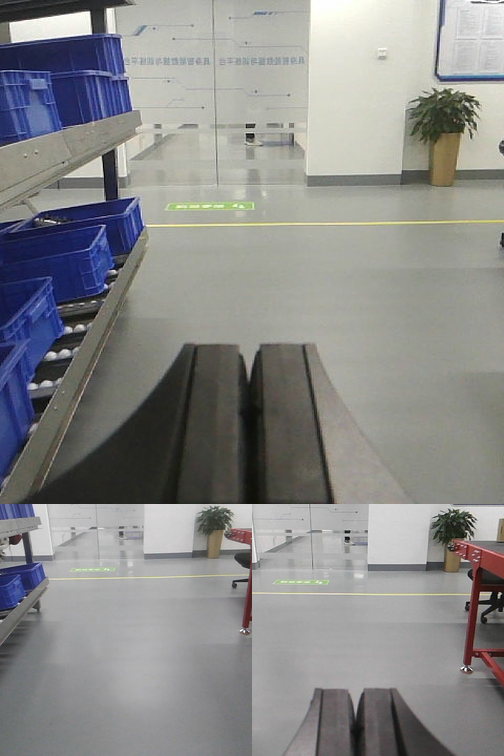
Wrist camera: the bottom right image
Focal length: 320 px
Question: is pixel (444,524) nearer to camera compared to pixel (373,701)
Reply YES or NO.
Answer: NO

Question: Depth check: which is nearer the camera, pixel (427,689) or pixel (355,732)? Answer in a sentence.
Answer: In the comparison between pixel (427,689) and pixel (355,732), the closer to the camera is pixel (355,732).

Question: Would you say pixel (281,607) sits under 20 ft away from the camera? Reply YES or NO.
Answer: YES

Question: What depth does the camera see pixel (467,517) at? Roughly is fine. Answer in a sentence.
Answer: From the look of it, pixel (467,517) is 16 ft from the camera.

